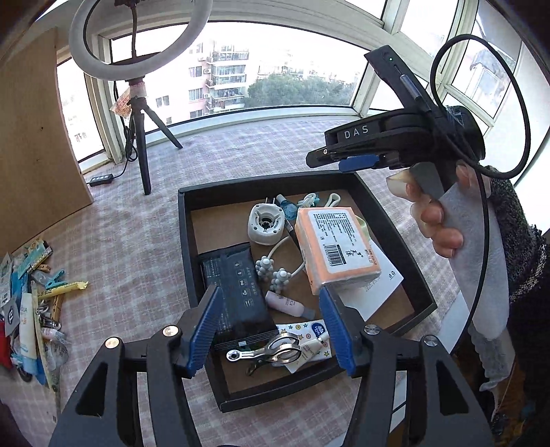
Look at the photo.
Next: pixel (x=179, y=279) or pixel (x=175, y=131), which is closer to the camera? Pixel (x=179, y=279) is nearer the lens.
What distance separates pixel (x=240, y=170) from the camera? Answer in m. Depth: 0.429m.
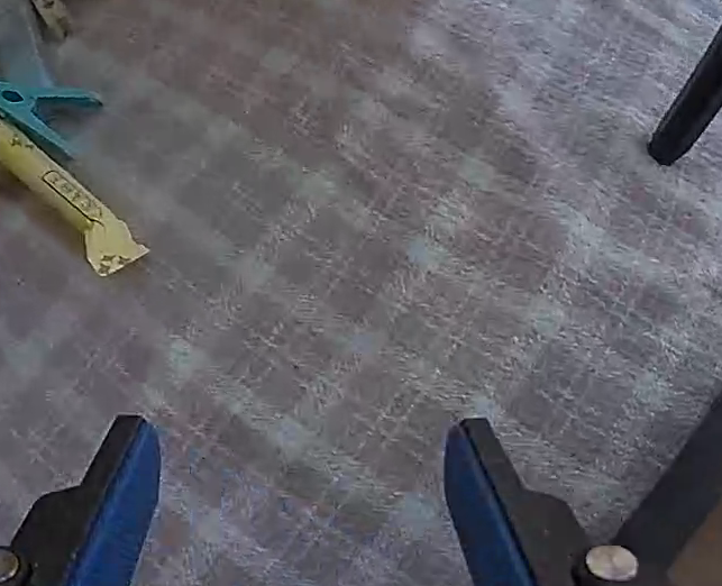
Next: pixel (x=98, y=120) or pixel (x=67, y=376), which is closer to the camera? Pixel (x=67, y=376) is nearer the lens.
What distance separates pixel (x=277, y=530) from the camera? Answer in m. Depth: 0.215m.
